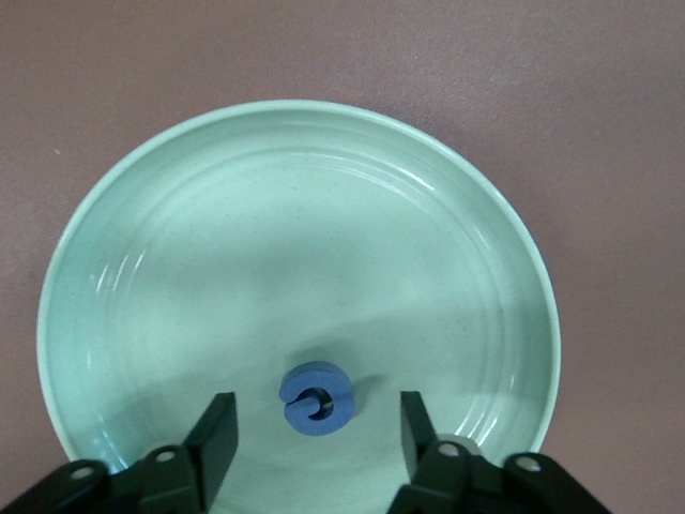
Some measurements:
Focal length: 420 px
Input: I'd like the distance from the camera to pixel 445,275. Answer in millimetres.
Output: 170 mm
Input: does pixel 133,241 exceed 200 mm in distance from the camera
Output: Nope
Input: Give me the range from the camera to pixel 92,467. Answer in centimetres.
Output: 10.5 cm
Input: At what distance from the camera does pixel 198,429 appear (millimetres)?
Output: 127 mm
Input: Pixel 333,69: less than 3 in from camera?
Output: Nope
